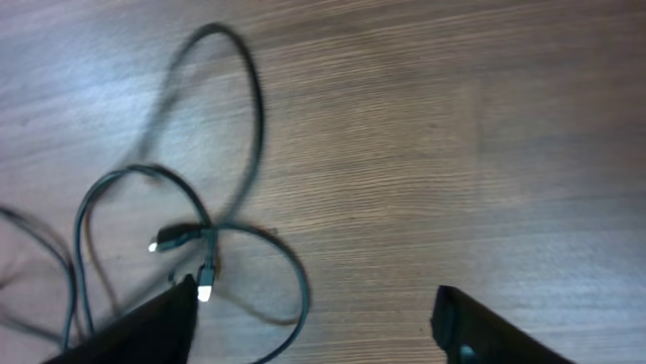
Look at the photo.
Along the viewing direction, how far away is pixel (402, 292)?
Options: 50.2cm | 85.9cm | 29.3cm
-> 29.3cm
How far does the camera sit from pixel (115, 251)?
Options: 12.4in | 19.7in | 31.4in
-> 12.4in
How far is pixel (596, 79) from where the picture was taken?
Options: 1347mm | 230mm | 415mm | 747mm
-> 230mm
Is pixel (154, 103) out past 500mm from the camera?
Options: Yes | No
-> No
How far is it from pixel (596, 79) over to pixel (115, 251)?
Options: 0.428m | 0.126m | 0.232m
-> 0.428m
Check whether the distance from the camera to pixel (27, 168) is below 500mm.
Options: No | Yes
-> Yes
